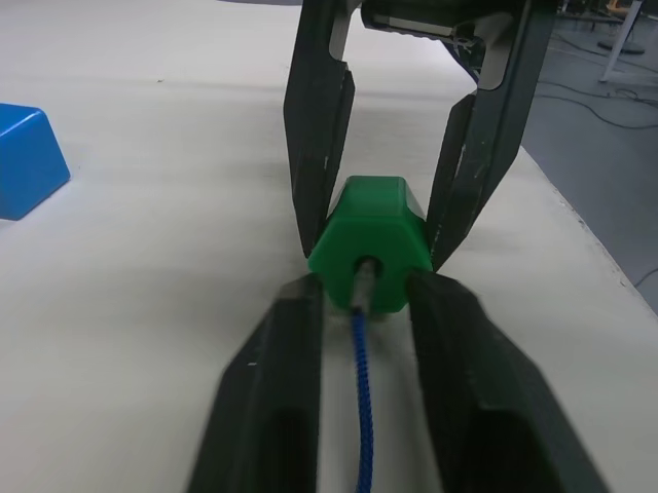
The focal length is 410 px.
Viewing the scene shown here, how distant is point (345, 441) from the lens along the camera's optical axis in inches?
3.37

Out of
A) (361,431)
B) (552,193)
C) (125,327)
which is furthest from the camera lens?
(552,193)

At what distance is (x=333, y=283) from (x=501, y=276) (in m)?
0.060

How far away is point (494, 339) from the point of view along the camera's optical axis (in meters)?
0.070

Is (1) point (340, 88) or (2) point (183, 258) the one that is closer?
(1) point (340, 88)

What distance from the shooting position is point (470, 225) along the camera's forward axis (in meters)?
0.101

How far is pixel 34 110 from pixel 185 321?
97mm

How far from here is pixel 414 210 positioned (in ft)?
0.356

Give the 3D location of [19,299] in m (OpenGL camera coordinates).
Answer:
(-0.088, -0.015, -0.114)

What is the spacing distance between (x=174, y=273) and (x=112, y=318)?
0.070 feet

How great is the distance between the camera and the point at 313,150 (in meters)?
0.104

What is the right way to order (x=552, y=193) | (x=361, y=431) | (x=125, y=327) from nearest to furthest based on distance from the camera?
(x=361, y=431) → (x=125, y=327) → (x=552, y=193)

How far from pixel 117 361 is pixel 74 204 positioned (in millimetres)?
78

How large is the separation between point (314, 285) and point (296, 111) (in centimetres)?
4.7

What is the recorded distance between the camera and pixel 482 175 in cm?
9.6

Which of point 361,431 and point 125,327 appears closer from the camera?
point 361,431

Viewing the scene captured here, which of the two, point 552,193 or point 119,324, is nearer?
point 119,324

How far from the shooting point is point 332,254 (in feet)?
0.332

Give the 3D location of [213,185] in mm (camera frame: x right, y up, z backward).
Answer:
(-46, 24, -162)

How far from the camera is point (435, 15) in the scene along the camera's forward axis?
111 mm

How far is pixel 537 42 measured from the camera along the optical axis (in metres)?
0.093

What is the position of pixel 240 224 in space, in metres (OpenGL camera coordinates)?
(-0.031, 0.007, -0.143)

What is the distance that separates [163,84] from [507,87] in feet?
0.706
